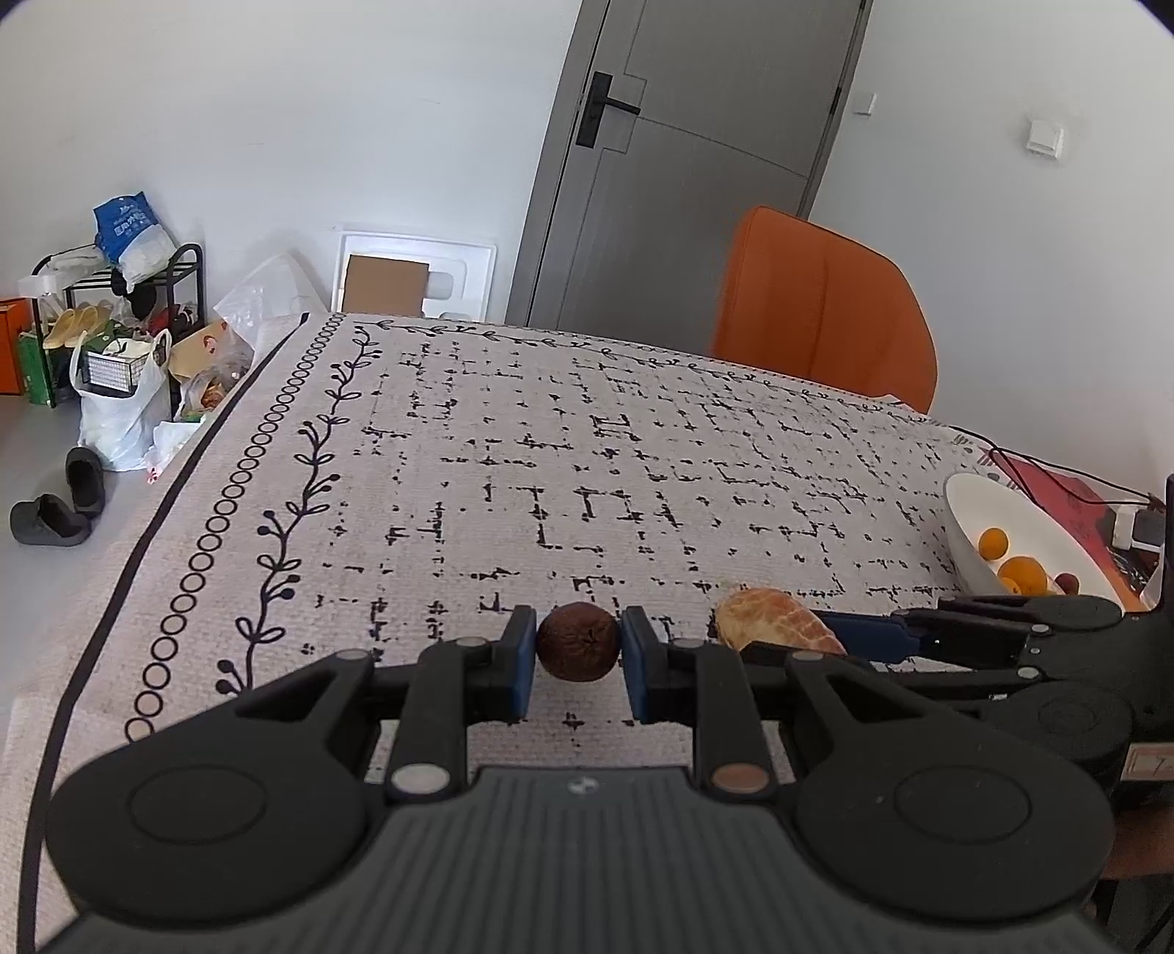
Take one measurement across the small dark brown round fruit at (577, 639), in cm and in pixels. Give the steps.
True size ≈ 2.1 cm
Edge pixels: (577, 602), (577, 682)
Size in pixels = 682 - 602 = 80 px
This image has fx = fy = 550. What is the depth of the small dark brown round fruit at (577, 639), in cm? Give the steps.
Depth = focal length · true size / size in pixels = 550 · 2.1 / 80 = 14.4 cm
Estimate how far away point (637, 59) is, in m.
1.195
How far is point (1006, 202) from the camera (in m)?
0.819
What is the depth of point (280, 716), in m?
0.074
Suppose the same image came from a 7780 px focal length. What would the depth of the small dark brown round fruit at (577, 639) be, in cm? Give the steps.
Depth = focal length · true size / size in pixels = 7780 · 2.1 / 80 = 204.2 cm
